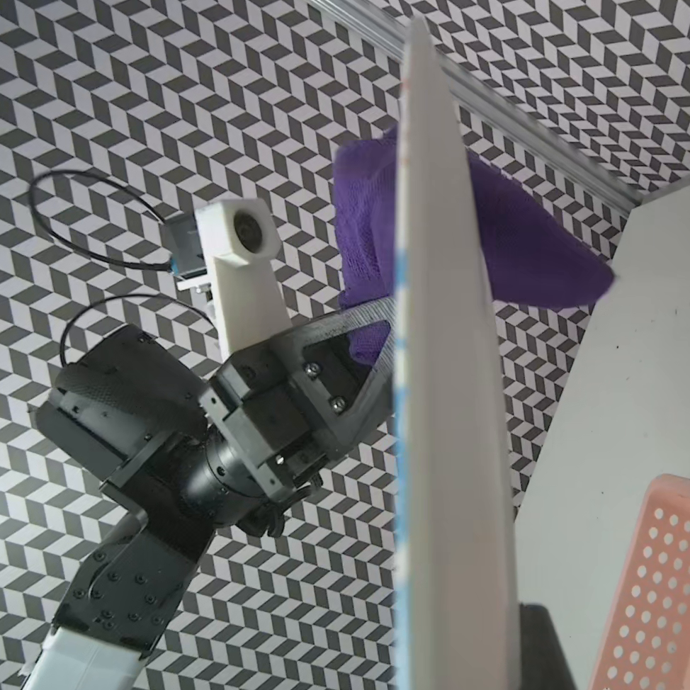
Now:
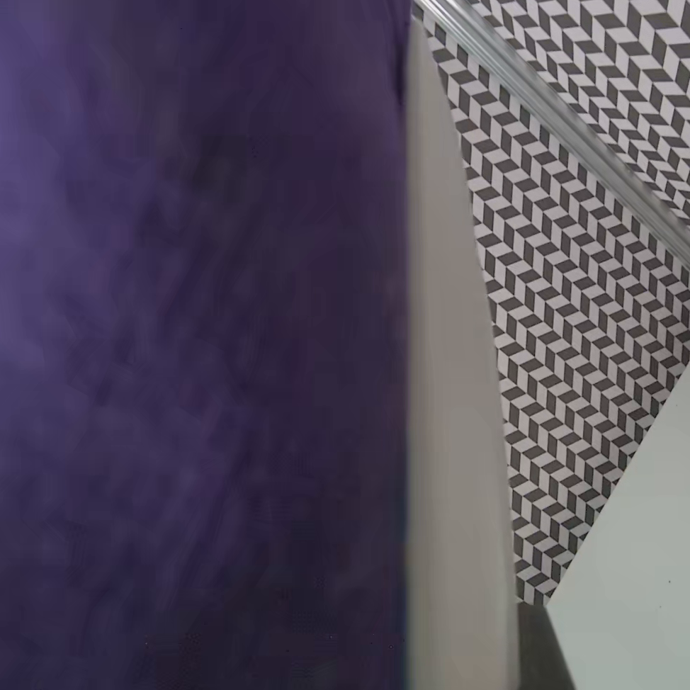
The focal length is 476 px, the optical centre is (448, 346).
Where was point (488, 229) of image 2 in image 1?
hidden
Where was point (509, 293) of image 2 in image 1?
hidden
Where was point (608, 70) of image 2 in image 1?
[461, 8]
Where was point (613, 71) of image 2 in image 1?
[465, 8]
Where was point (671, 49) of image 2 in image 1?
out of view
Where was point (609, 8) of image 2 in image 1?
out of view
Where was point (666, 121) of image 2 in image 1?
[528, 48]
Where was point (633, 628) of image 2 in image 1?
[578, 543]
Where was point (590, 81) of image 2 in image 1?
[448, 23]
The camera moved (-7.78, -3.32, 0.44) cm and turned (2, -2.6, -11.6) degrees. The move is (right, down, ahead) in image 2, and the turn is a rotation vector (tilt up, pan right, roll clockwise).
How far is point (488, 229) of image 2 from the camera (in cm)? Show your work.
Match in image 1: hidden, so can't triangulate
Depth ≈ 67.0 cm
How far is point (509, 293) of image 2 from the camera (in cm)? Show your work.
Match in image 1: hidden, so can't triangulate
Depth ≈ 67.8 cm
